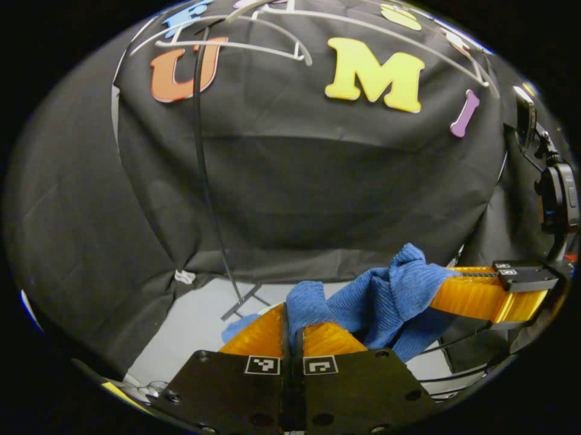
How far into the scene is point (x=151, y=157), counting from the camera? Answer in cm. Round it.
That's 55 cm.
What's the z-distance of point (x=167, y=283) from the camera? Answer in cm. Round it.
Roughly 86 cm from the viewpoint.
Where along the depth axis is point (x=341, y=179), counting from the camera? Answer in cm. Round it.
Looks like 62 cm.
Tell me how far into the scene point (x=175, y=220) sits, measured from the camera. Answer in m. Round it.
0.75 m, roughly.
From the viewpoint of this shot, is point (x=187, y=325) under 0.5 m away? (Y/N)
N
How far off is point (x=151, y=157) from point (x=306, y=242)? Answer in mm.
Roughly 756 mm.
